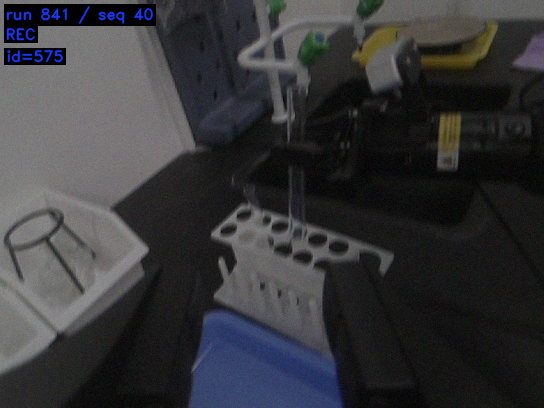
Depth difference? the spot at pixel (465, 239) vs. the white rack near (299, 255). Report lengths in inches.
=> 3.6 in
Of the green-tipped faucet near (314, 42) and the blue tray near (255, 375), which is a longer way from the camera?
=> The green-tipped faucet
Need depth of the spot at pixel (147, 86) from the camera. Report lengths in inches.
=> 33.6 in
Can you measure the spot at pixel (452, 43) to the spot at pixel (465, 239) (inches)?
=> 25.7 in
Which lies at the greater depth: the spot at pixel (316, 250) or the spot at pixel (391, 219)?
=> The spot at pixel (391, 219)
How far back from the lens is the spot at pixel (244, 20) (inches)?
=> 40.1 in
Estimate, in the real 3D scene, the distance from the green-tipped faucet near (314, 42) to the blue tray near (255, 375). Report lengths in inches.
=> 19.9 in
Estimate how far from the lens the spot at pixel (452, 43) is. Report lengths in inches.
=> 41.0 in
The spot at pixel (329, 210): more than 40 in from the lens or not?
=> No
